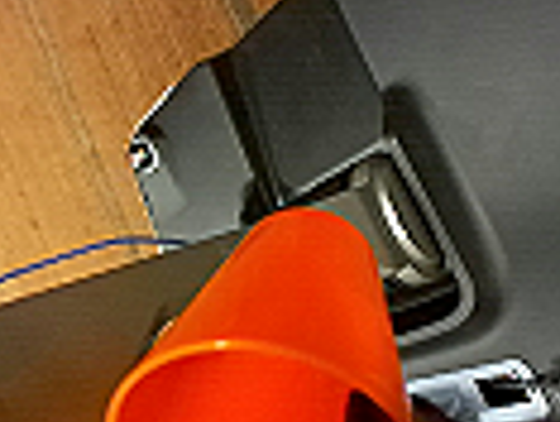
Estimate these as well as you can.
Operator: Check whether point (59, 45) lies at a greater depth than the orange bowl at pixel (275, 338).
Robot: Yes.
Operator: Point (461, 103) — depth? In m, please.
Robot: 0.37 meters.
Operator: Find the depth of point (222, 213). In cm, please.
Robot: 58 centimeters.
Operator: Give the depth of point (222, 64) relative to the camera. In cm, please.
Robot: 58 centimeters.
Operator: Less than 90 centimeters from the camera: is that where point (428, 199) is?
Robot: Yes.
